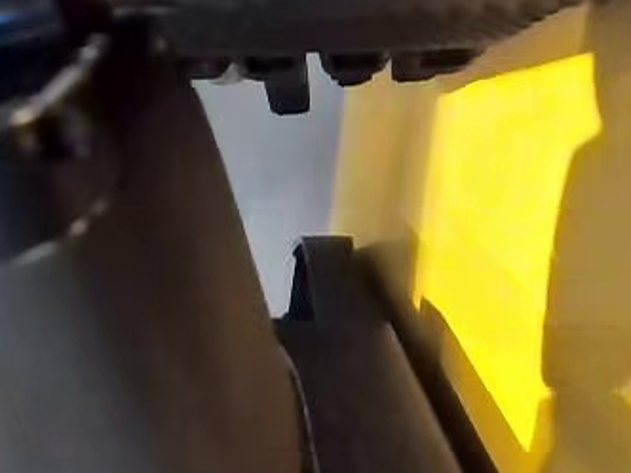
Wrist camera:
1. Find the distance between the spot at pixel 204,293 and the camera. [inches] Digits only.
2.5
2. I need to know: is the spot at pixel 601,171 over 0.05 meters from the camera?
Yes.
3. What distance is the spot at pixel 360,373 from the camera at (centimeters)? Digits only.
16.2
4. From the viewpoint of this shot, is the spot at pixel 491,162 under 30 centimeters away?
Yes.
